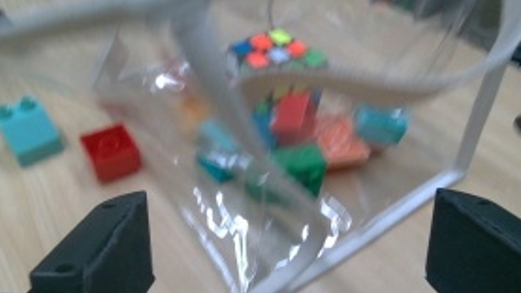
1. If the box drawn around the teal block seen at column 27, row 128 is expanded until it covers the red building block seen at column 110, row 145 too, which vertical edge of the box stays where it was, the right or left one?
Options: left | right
left
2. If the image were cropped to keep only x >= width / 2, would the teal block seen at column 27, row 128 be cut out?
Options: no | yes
yes
